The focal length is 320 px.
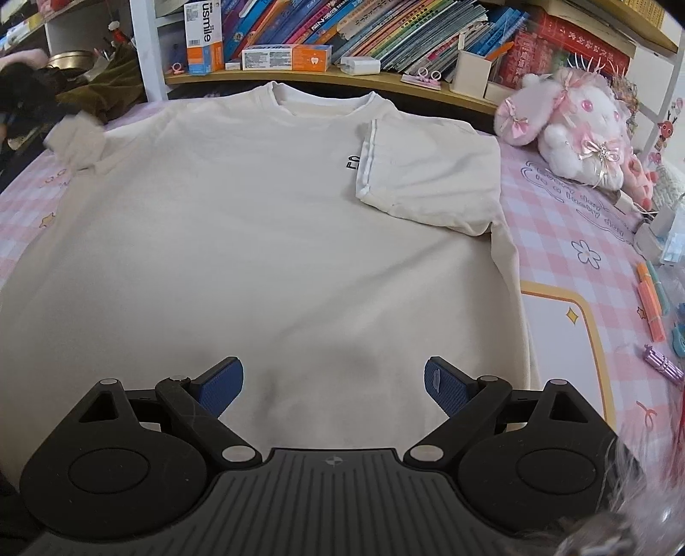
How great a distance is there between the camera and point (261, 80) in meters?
0.465

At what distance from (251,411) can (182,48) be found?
2.177 feet

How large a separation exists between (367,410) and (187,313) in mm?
130

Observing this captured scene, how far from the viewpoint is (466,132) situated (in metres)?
0.363

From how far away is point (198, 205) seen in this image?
10.41 inches

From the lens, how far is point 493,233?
0.233 metres

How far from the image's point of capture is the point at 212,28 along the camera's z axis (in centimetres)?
38.4

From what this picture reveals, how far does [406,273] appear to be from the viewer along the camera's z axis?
8.92 inches

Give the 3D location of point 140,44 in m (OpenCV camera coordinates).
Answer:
(-0.349, -0.441, 0.376)

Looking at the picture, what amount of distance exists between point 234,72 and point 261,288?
17.72 inches

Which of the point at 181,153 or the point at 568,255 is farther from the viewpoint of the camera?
the point at 181,153

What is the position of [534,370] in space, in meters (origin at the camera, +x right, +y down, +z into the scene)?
(0.140, 0.059, 0.183)

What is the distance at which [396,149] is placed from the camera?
1.081 ft

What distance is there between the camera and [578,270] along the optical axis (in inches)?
9.74

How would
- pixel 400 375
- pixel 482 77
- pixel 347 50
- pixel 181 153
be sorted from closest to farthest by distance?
pixel 400 375 → pixel 181 153 → pixel 482 77 → pixel 347 50

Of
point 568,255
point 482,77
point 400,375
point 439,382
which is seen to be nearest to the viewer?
point 439,382

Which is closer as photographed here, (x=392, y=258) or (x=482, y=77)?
(x=392, y=258)

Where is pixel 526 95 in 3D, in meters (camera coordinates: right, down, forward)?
(0.288, -0.282, 0.344)

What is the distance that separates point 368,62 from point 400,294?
41.2 cm

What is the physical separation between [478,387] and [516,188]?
32.5 cm

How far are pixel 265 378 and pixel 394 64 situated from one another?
0.527 m

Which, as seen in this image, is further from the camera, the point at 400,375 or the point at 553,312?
the point at 553,312

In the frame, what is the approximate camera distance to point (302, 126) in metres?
0.363
